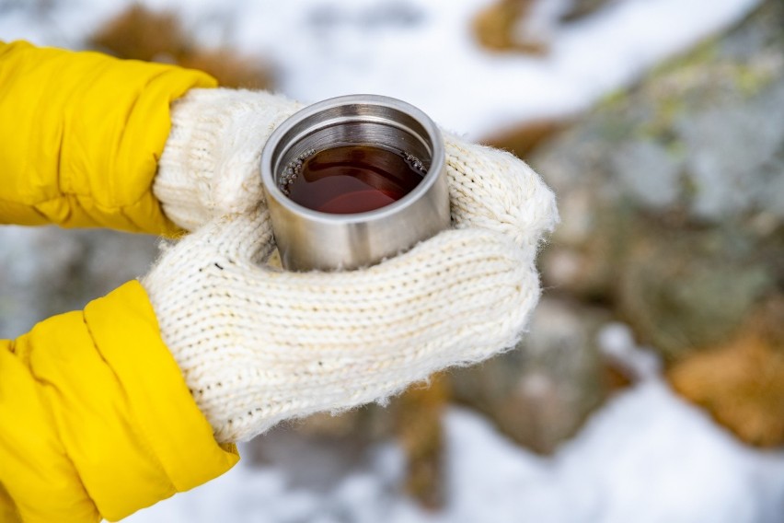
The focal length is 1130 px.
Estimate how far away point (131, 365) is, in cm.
47.5
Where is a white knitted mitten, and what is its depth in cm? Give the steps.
Position in the image: (351, 313)
Endpoints: (175, 357), (550, 228)
Span in pixels = √((550 − 175)² + (357 − 228)²) = 397 px
Physical span ≈ 17.2 cm
Distance from the camera = focal length × physical span / span in pixels = 1130 × 17.2 / 397 = 49.0 cm
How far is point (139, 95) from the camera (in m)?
0.576
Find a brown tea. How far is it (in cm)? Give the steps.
Position in the image: (351, 178)
Endpoints: (281, 185), (424, 172)
Span in pixels = √((424 − 281)² + (185 − 172)²) = 144 px
Physical span ≈ 6.4 cm
Distance from the camera = focal length × physical span / span in pixels = 1130 × 6.4 / 144 = 50.2 cm
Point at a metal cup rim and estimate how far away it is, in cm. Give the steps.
Position in the image: (352, 101)
Endpoints: (260, 169), (443, 144)
Span in pixels = √((443 − 260)² + (169 − 144)²) = 185 px
Physical span ≈ 7.7 cm
Distance from the camera = focal length × physical span / span in pixels = 1130 × 7.7 / 185 = 47.0 cm
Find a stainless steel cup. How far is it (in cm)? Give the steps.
Position in the image: (359, 227)
Endpoints: (278, 249), (429, 119)
Span in pixels = √((429 − 278)² + (249 − 119)²) = 199 px
Physical span ≈ 8.5 cm
Distance from the camera = focal length × physical span / span in pixels = 1130 × 8.5 / 199 = 48.3 cm
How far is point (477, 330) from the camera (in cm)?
49.5
